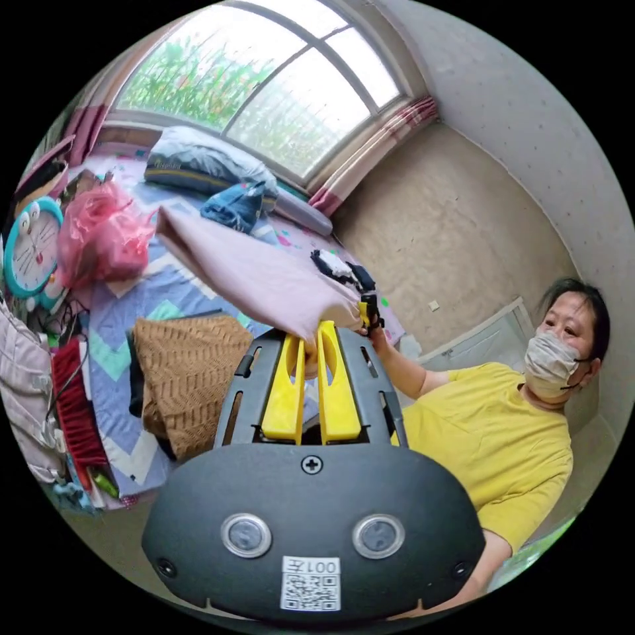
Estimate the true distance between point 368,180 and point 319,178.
2.0 feet.
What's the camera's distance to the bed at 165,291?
1.4 feet.
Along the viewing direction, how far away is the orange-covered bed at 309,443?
No orange-covered bed in view, so I can't say.
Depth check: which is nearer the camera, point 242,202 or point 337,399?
Point 337,399.
